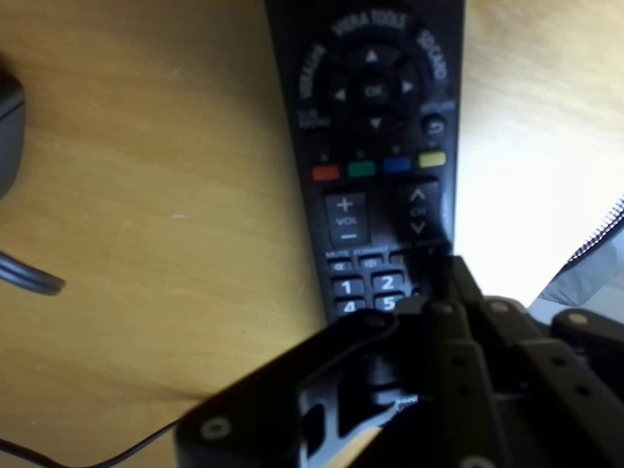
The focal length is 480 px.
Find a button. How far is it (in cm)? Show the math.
Location: (344, 205)
Opposite edges: (329, 221), (367, 218)
Apparent span = √((367 − 329)² + (221 − 218)²) = 38 px
Actual span ≈ 1.3 cm
Depth = focal length × actual span / apparent span = 480 × 1.3 / 38 = 16.4 cm
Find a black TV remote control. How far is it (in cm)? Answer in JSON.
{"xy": [366, 54], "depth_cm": 12.7}
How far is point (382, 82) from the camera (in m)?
0.132
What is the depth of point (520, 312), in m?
0.126
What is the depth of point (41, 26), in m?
0.137
